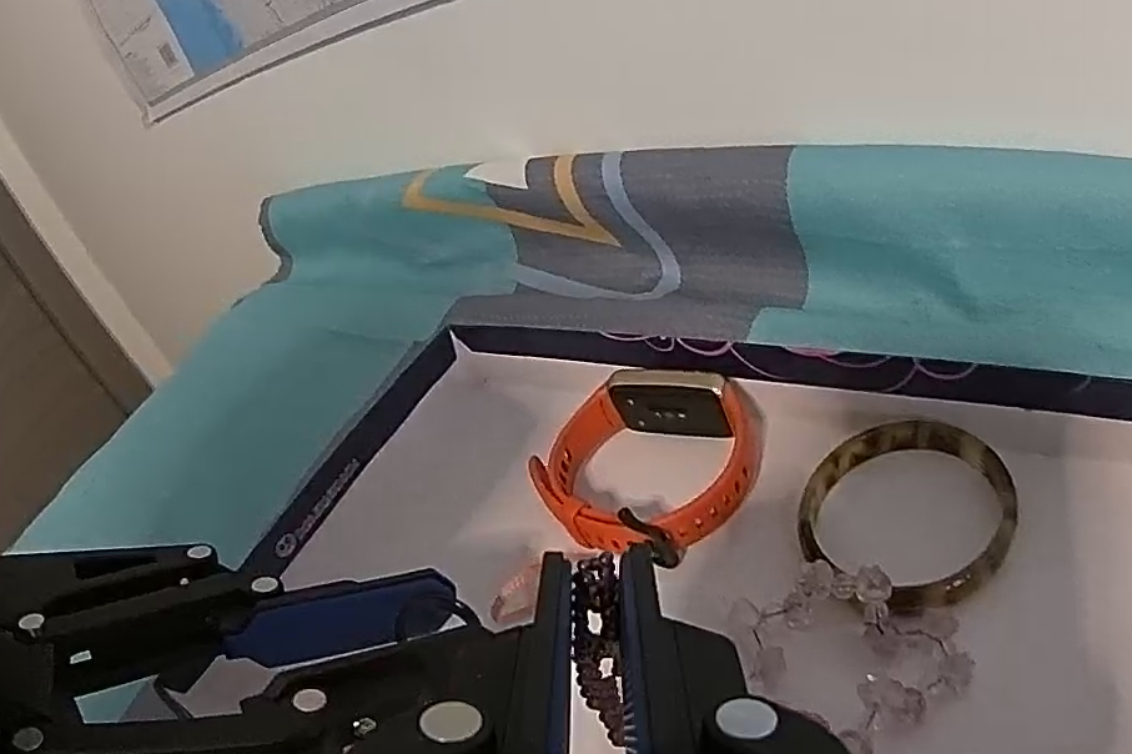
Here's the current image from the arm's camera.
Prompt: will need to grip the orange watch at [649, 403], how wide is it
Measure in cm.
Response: 6.7

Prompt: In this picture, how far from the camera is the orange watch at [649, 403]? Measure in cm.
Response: 24.9

